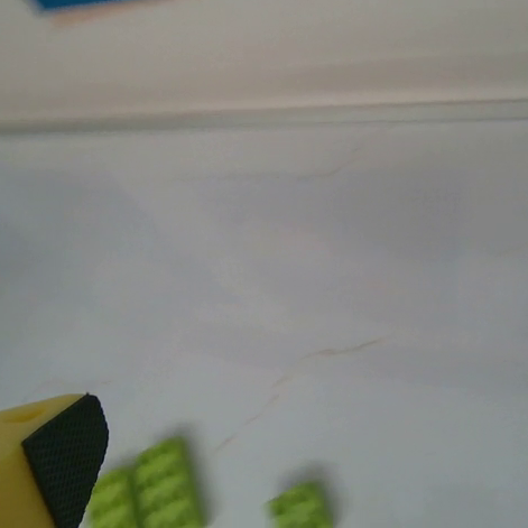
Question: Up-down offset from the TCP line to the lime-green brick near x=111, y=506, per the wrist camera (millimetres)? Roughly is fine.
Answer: down 218

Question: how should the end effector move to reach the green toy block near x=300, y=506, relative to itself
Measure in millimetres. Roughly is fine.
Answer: left 10, then down 188, then forward 106

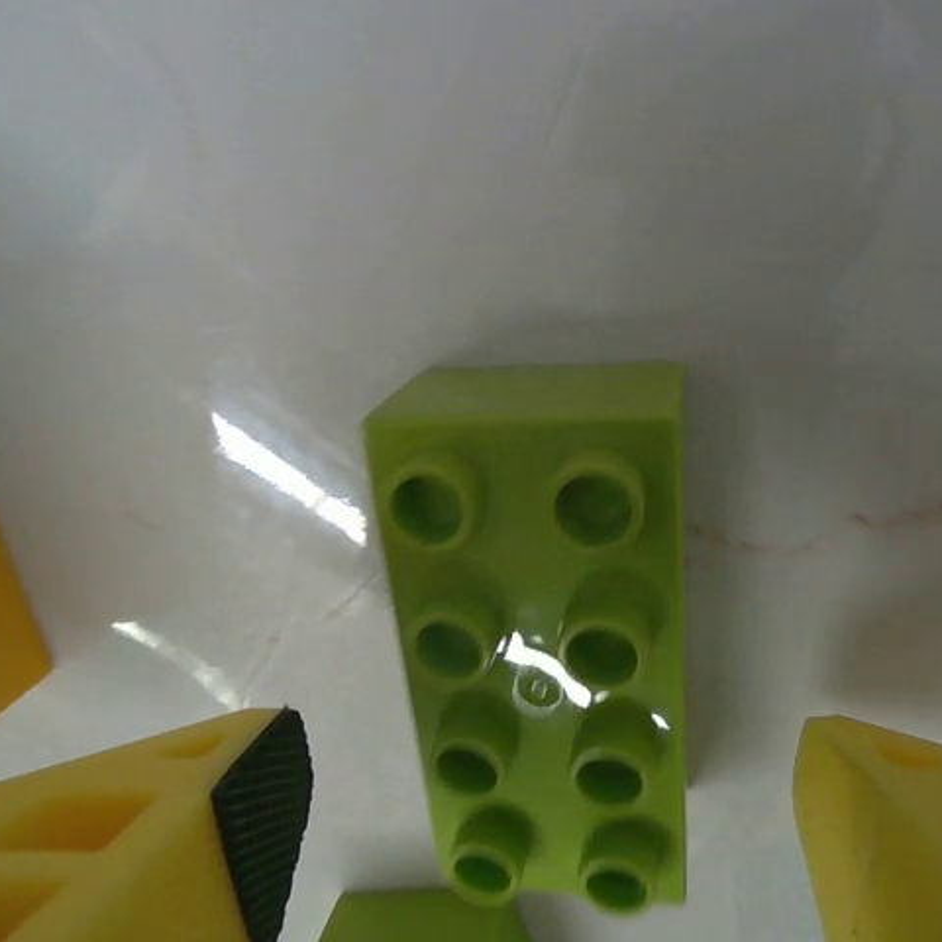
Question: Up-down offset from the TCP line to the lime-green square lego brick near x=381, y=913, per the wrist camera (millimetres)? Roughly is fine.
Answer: down 51

